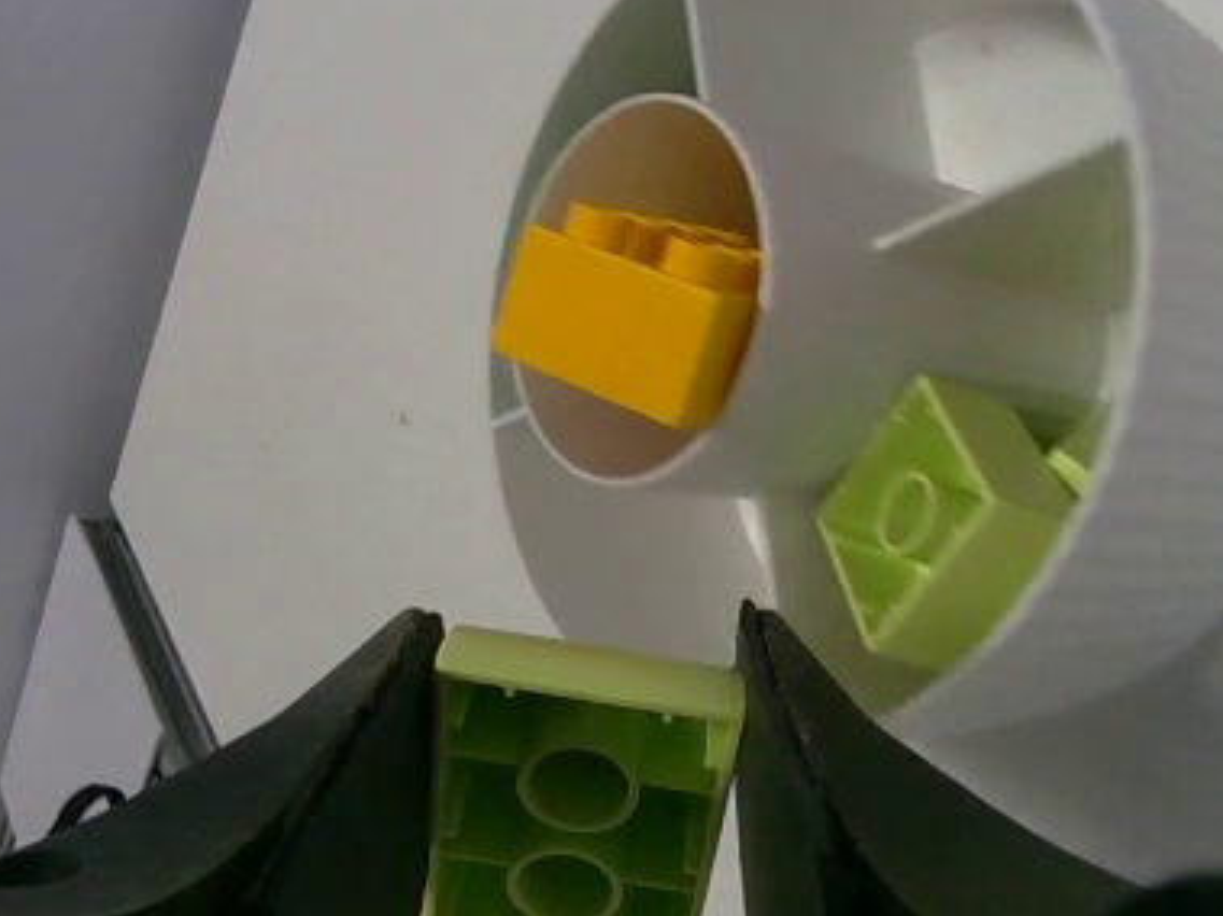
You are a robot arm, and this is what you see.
Q1. In the image, should the yellow lego @ (x=627, y=304) move up or down to reach the lime green lego @ (x=585, y=756)?
A1. down

Q2. Is the width of the yellow lego @ (x=627, y=304) small enough for fingers that open to 2.5 in? Return a boolean.
A2. true

